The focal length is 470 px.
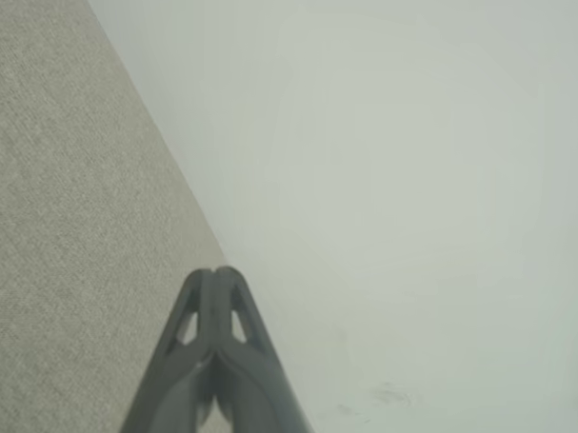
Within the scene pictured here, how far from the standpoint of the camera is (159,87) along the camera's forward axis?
0.60m

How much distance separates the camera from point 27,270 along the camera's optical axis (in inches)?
7.88

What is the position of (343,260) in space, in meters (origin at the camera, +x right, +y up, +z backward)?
(0.081, -0.067, -0.739)

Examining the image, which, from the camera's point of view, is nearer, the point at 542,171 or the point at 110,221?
the point at 110,221

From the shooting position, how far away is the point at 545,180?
68.3 centimetres

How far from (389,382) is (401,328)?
0.14 meters

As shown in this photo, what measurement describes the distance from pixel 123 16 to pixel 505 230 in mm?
593

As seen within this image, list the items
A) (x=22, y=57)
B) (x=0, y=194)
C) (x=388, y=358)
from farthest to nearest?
(x=388, y=358)
(x=22, y=57)
(x=0, y=194)

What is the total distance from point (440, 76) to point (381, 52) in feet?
0.26

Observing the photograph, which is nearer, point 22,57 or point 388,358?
point 22,57

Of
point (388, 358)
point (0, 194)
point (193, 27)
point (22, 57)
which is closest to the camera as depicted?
point (0, 194)

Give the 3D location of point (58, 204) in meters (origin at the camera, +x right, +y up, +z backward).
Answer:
(-0.122, 0.007, -0.237)

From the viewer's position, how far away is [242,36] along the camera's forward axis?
57.0 cm

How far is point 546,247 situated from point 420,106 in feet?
1.01

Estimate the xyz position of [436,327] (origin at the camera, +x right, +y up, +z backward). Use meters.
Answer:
(0.245, -0.188, -0.815)

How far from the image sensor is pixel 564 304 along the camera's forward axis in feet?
2.61

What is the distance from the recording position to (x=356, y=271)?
0.75 m

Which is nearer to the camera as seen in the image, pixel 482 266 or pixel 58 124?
pixel 58 124

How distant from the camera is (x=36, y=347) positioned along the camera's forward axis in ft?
0.63

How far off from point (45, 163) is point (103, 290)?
7.5cm

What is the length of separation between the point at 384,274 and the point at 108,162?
0.54 meters

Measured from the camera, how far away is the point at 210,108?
611 millimetres

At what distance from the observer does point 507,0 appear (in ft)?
1.86
